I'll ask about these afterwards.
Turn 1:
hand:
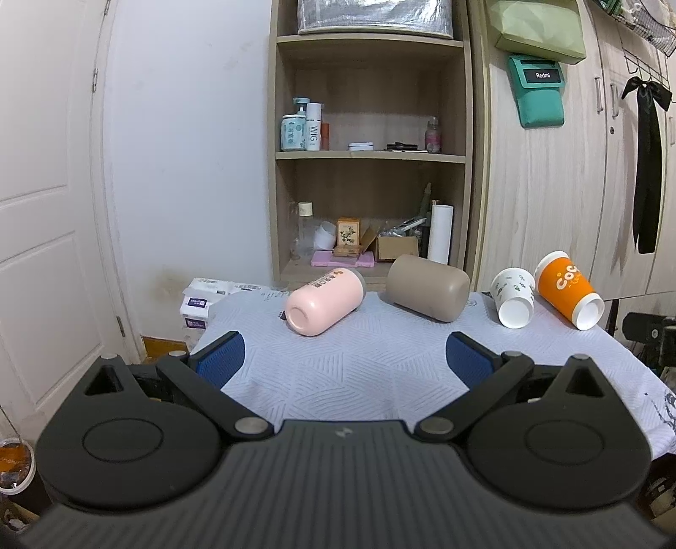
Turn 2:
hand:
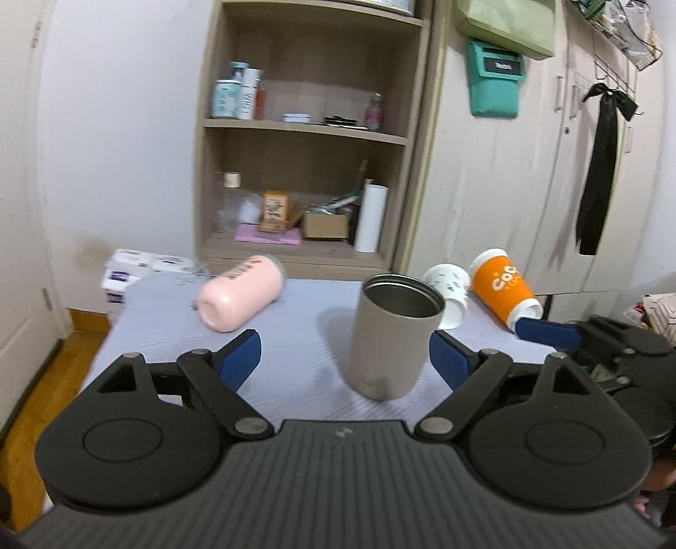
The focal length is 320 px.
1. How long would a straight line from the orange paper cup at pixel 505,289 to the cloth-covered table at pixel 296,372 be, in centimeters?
32.9 cm or so.
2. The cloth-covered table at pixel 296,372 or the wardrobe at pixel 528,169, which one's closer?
the cloth-covered table
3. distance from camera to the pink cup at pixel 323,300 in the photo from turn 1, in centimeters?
Estimated at 37.4 cm.
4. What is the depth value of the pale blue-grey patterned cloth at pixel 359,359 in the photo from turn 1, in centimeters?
Roughly 34.1 cm from the viewpoint.
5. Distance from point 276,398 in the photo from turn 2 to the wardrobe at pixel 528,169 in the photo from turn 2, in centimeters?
Looks like 76.9 cm.
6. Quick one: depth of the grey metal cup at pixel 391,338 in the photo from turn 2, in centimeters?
I'd say 24.6 cm.
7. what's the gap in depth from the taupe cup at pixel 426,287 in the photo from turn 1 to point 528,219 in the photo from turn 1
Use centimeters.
It's 25.5 cm farther away.
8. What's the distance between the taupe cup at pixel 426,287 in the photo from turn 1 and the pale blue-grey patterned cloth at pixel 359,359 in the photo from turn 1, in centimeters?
~13.9 cm
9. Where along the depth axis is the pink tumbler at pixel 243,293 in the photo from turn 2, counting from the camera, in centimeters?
About 33.6 cm from the camera.
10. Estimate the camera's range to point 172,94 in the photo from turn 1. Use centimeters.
Around 97.3 cm.
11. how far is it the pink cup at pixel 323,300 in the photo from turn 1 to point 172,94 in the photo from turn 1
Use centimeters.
Around 111.6 cm, point to point.
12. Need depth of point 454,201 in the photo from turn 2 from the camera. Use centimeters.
It's about 69.2 cm away.
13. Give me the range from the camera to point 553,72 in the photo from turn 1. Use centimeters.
It's 50.4 cm away.
